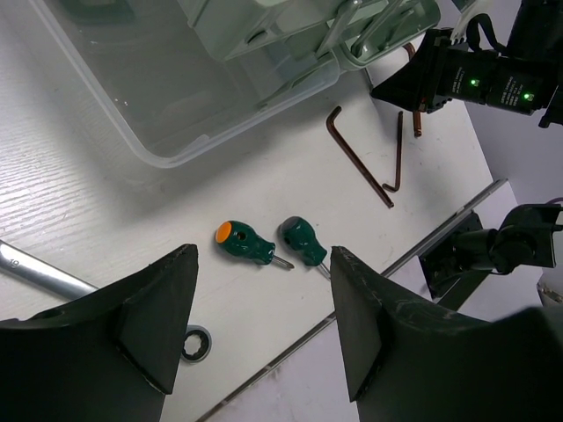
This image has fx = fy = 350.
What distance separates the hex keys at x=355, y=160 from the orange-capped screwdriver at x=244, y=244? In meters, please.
The distance is about 0.225 meters.
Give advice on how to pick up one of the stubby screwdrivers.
Grasp it across the thick handle rather than by the thin metal shaft.
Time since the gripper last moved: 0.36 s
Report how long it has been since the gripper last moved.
0.36 s
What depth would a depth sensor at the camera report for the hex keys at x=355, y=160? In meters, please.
Approximately 0.471 meters.
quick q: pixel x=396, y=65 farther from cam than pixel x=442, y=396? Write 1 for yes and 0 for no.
1
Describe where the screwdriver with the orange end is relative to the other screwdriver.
It lies on the table just to the left of the other screwdriver.
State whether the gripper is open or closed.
Open
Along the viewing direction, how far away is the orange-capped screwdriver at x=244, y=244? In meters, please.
Estimated at 0.326 meters.
